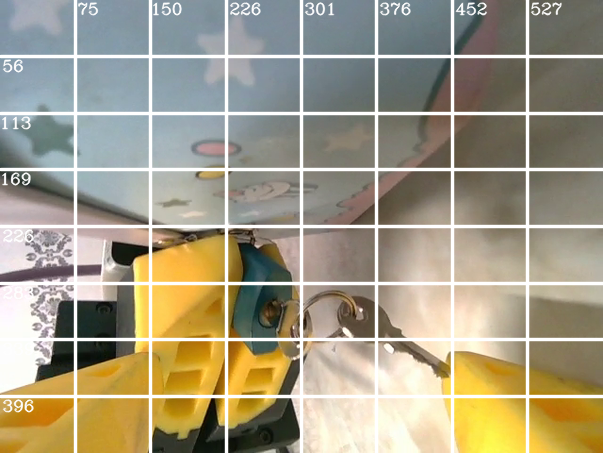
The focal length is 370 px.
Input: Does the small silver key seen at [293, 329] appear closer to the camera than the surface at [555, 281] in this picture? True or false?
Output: False.
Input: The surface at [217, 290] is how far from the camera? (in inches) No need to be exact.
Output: 4in, roughly.
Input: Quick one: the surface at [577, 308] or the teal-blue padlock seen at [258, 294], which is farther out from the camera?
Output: The teal-blue padlock seen at [258, 294] is more distant.
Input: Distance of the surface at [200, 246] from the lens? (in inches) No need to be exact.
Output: The camera is 4in from the surface at [200, 246].
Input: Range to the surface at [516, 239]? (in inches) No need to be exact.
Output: 4in or so.
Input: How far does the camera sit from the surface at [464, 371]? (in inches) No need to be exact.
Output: 3in or so.
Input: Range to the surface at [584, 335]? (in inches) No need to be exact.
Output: About 3in from the camera.
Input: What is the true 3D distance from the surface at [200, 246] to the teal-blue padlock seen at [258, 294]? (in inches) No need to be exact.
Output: roughly 1in
